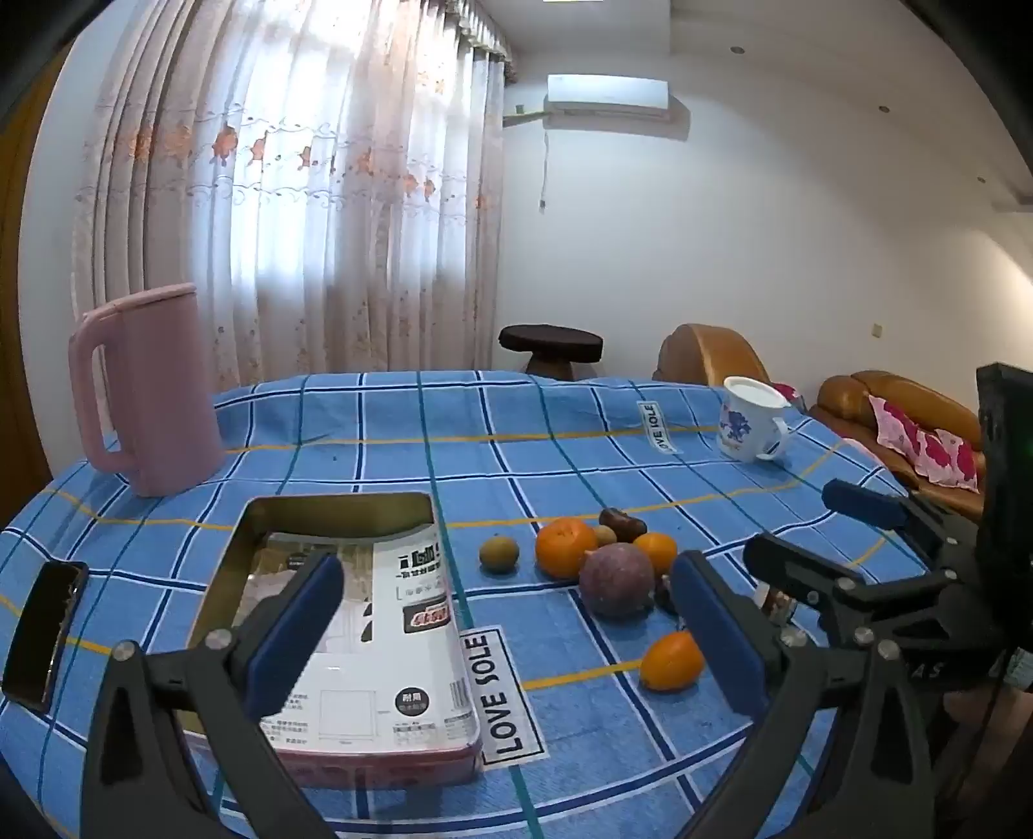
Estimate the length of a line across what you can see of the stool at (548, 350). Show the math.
Real size ~ 57.5 cm
Endpoints: (499, 343), (600, 359)
Size in the image = sqrt((600 - 499)**2 + (359 - 343)**2) = 102 px
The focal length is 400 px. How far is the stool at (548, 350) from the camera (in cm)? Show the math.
Depth = focal length * real size / size in the image = 400 * 57.5 / 102 = 225.5 cm
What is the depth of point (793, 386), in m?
2.223
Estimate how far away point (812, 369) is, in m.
2.142
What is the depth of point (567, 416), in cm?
50.8
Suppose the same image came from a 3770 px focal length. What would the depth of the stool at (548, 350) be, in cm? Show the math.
Depth = focal length * real size / size in the image = 3770 * 57.5 / 102 = 2125.2 cm
